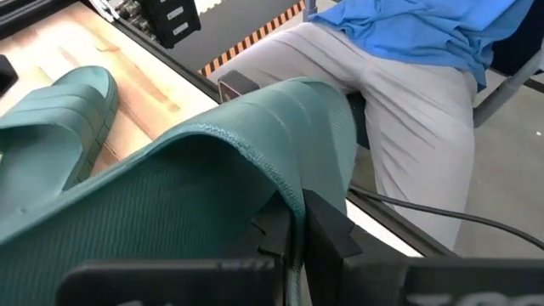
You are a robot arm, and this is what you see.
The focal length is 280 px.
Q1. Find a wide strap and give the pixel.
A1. (255, 150)

